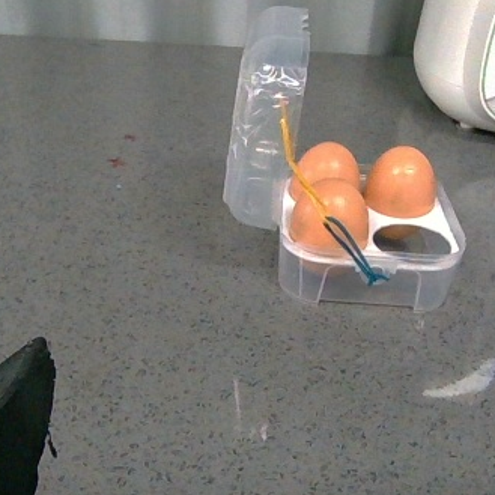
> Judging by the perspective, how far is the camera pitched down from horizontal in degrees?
34 degrees
